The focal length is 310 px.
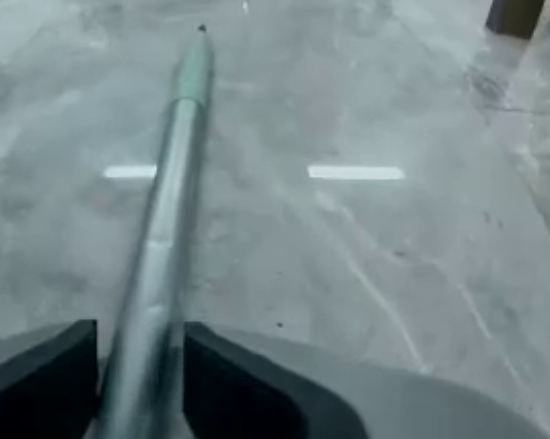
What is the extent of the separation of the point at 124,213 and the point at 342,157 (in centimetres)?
12.2

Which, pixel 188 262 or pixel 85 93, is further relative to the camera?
pixel 85 93

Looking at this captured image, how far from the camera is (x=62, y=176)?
14.8cm

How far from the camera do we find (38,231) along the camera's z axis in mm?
126

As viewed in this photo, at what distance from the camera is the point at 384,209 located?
0.167m

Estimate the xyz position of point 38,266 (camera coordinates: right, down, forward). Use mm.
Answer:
(-107, 27, 118)

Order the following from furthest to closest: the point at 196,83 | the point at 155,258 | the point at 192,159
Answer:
the point at 196,83, the point at 192,159, the point at 155,258

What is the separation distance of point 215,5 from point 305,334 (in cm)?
33.0

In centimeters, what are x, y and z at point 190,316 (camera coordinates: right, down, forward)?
(-3.2, 4.0, 12.2)

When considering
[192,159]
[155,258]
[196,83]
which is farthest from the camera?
[196,83]

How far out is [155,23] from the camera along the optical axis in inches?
10.33

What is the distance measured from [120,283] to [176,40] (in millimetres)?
227

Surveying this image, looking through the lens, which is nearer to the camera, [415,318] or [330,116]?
[415,318]

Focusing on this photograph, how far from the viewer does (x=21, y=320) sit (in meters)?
0.103

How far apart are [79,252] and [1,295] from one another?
0.044m

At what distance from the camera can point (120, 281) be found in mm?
124

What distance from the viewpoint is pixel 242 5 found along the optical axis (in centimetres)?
29.7

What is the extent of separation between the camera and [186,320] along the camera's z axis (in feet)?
0.401

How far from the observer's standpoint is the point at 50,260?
0.395ft

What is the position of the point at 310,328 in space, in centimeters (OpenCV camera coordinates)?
(1.5, 4.3, 12.9)

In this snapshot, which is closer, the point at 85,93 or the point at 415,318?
the point at 415,318

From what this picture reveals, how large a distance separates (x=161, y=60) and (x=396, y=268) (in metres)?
0.218
